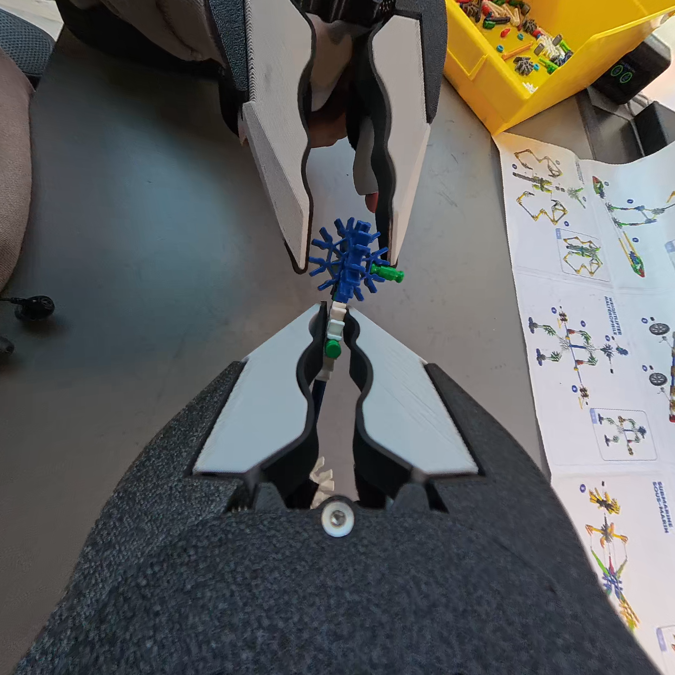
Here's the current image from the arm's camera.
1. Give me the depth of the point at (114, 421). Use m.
That's 0.159 metres.
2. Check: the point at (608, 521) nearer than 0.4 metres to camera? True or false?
true
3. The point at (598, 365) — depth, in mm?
Estimated at 280 millimetres.
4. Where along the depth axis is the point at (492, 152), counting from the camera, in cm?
It's roughly 32.4 centimetres from the lens.
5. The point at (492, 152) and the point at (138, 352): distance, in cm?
Around 40.0 centimetres.
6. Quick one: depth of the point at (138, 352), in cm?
The point at (138, 352) sits about 17.2 centimetres away.
